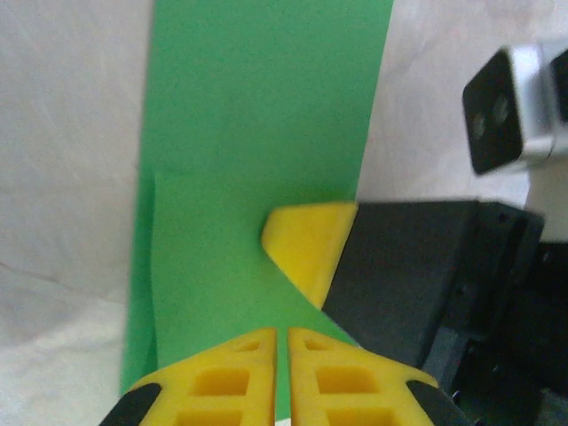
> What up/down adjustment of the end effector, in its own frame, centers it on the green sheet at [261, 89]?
5.8 centimetres up
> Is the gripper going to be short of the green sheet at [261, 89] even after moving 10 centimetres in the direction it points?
no
